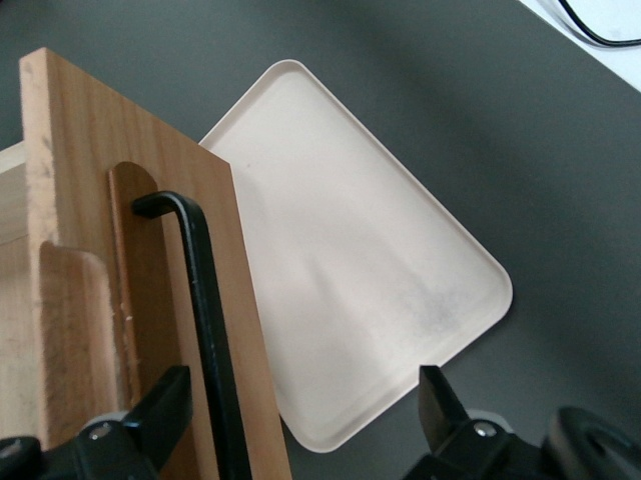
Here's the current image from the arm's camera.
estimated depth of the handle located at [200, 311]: 0.160 meters
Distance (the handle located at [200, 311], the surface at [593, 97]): 0.392 meters
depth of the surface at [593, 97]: 0.353 meters
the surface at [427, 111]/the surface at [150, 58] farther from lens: The surface at [150, 58]
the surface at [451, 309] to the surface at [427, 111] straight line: 0.206 meters
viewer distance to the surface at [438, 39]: 0.411 meters
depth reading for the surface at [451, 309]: 0.373 meters
